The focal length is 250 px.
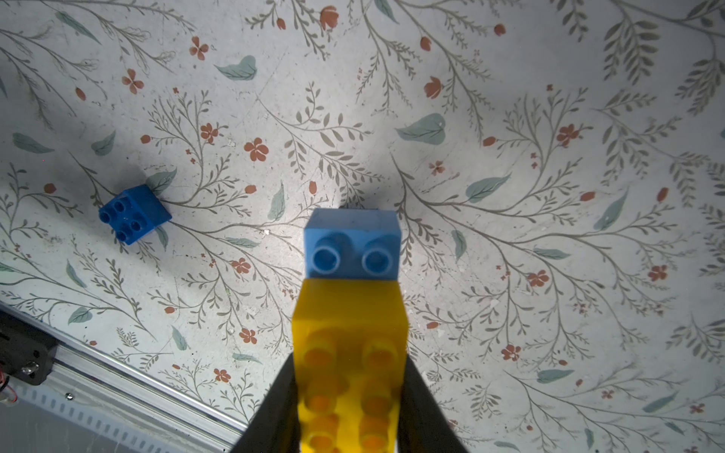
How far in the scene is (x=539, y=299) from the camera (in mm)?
216

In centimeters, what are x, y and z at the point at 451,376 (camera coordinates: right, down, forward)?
(10.0, 14.3, 25.1)

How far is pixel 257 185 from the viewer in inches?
7.67

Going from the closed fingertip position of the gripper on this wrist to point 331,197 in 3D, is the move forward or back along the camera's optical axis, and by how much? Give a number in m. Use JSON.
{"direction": "forward", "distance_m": 0.099}

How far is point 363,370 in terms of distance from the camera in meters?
0.072

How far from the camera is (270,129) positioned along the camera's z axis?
180 mm

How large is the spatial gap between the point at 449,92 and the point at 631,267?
197 millimetres

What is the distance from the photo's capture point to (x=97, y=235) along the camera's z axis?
21.8 cm

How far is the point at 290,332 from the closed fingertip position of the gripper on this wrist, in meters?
0.166

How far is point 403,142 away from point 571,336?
0.225 metres

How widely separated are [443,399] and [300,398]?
24.8cm

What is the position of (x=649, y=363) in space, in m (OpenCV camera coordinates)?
(0.274, 0.121, 0.233)

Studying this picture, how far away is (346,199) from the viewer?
0.195 metres

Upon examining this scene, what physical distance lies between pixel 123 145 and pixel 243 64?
111mm

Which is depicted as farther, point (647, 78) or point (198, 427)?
point (198, 427)

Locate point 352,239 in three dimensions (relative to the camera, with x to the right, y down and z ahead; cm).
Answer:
(0.0, 0.6, 8.4)

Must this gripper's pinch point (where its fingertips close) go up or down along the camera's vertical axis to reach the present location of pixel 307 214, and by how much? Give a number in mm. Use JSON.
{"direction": "up", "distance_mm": 56}

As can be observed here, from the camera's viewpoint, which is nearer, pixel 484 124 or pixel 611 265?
pixel 484 124

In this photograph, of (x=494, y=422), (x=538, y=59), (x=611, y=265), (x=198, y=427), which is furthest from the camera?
(x=198, y=427)

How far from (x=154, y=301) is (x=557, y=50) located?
36.4cm

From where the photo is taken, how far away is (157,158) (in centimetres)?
19.2

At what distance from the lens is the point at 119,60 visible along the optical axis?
0.170m

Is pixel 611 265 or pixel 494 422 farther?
pixel 494 422

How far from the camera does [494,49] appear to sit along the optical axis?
0.157m

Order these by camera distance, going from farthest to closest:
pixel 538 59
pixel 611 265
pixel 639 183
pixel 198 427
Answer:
pixel 198 427 → pixel 611 265 → pixel 639 183 → pixel 538 59

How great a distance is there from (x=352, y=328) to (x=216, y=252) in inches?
7.38

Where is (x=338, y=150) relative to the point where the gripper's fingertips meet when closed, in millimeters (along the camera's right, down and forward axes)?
(-10, -98, 88)
